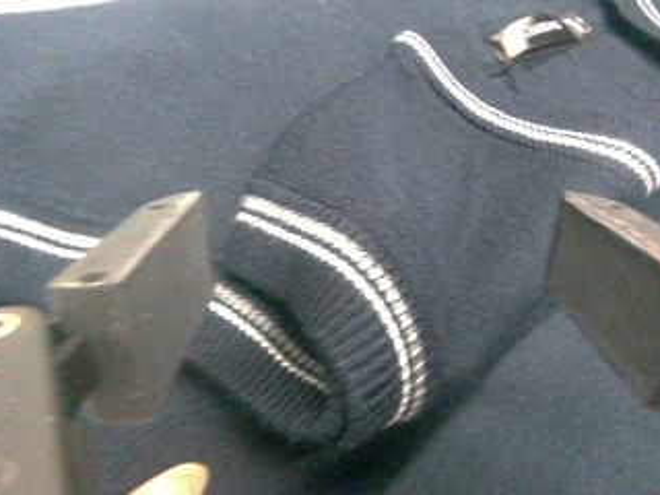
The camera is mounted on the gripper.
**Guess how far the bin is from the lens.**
not in the image

**What's the range from the camera to the small metal label?**
21.8 cm

